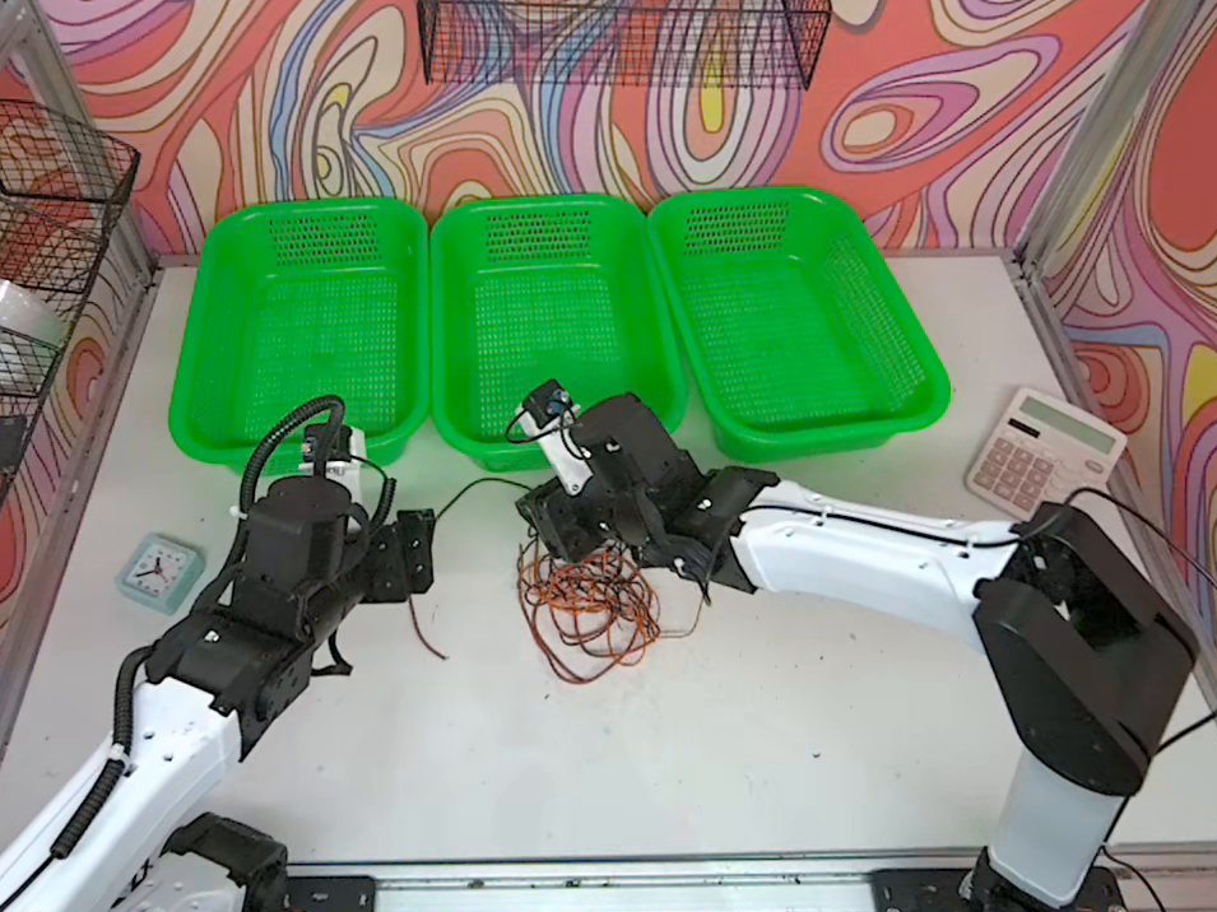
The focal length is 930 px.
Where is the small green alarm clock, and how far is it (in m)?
(158, 571), 0.919 m
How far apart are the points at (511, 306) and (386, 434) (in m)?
0.300
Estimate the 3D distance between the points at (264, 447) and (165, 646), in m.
0.132
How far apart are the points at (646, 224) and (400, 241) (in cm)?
31.2
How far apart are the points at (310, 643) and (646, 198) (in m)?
0.785
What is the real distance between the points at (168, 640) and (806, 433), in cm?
61.2
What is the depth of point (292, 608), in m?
0.606
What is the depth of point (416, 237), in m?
1.141
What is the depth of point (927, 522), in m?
0.556
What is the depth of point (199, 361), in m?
1.009
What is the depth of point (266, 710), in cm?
56.9
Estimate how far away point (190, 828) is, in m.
0.666
